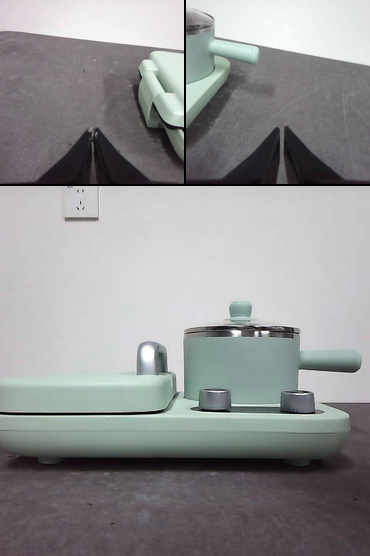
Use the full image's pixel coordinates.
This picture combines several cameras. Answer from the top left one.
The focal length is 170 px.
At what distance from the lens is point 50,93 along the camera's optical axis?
354 millimetres

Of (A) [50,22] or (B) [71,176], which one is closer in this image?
(B) [71,176]

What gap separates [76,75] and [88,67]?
0.061 m

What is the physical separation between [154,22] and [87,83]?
0.430 meters

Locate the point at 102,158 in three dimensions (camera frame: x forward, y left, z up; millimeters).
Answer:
(80, -5, -31)

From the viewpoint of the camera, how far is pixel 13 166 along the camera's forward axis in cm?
21.7

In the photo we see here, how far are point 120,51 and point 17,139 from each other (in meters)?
0.460

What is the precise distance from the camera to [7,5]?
2.051 feet

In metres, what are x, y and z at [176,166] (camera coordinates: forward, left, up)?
(0.241, -0.116, -0.103)

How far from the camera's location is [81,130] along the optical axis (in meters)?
0.279

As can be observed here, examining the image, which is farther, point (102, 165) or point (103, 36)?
point (103, 36)

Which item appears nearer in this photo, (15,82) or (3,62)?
(15,82)

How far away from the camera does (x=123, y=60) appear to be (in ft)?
1.777

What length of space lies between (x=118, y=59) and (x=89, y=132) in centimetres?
46.1

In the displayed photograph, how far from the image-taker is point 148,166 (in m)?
0.237

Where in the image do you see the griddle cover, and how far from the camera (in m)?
[182, 95], 0.239 m

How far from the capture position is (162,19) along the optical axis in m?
0.653

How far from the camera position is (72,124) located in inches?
11.38
